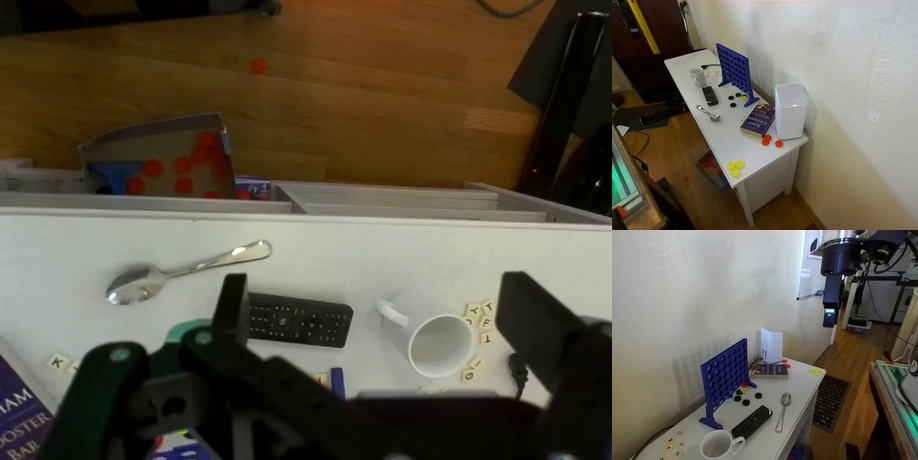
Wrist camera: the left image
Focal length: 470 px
> I want to know how far pixel (478, 28) is from the camera.
1.200 metres
> How far into the scene is the silver spoon at pixel (189, 268), counting from the camera?
0.545 metres
> Where along the depth axis is the white mug at pixel (441, 346), counting from the camera?
0.593 metres
> Camera-to-pixel (51, 252) range?
0.506 metres
> Depth-wise, which is further back, pixel (313, 148) or the white table at pixel (387, 255)?
Pixel (313, 148)
> What's the distance from my viewpoint to the black remote at pixel (301, 320)?
0.573 metres
